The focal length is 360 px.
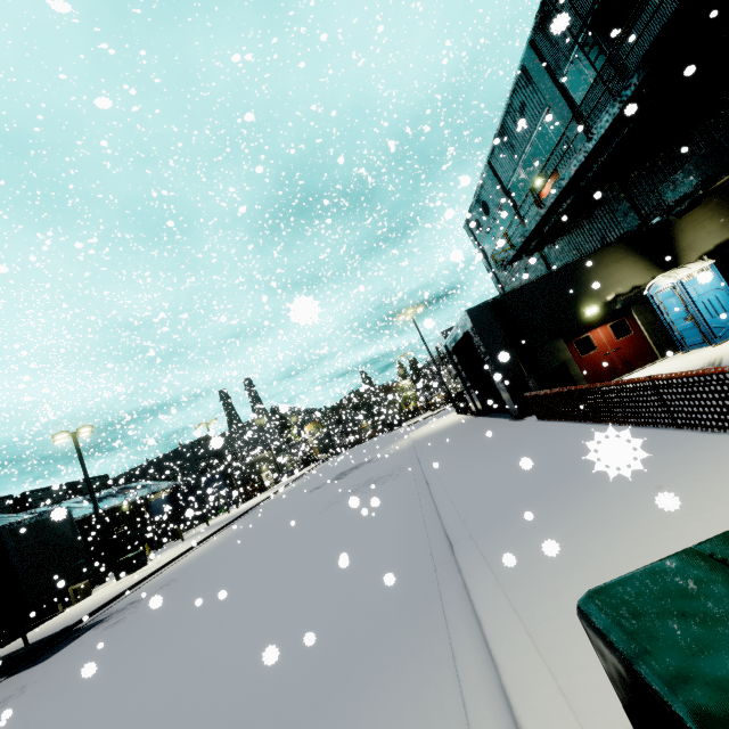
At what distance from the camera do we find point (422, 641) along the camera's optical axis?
4.27 metres

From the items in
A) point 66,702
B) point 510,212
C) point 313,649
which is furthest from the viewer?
point 510,212

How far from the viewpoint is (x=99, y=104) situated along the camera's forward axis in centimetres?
346

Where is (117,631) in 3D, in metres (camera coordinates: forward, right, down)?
(11.27, -7.62, 8.26)

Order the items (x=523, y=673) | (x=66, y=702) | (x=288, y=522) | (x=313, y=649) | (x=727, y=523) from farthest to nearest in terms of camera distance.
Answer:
(x=288, y=522)
(x=66, y=702)
(x=313, y=649)
(x=727, y=523)
(x=523, y=673)

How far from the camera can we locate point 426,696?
3.45 metres

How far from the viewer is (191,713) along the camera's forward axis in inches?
196

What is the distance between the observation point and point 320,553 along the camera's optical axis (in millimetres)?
9773

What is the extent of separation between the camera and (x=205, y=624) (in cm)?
826

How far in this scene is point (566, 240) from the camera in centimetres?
2042

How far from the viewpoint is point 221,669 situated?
19.2 feet

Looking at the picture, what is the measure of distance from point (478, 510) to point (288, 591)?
14.9 ft

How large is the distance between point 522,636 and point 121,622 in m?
14.6

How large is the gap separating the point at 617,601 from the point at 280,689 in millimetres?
4769

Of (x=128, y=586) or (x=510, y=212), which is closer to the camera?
(x=128, y=586)

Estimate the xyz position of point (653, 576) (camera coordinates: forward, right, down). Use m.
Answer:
(1.72, 1.36, 1.00)

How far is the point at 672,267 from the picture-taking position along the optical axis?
47.9 ft

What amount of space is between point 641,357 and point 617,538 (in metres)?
13.6

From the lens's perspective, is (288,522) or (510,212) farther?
(510,212)

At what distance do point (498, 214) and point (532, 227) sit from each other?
10.8 metres

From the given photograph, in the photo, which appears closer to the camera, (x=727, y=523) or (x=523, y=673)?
(x=523, y=673)

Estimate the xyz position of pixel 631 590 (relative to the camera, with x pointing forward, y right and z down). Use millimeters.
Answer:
(1703, 1248, 1056)

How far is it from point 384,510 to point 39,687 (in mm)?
9809
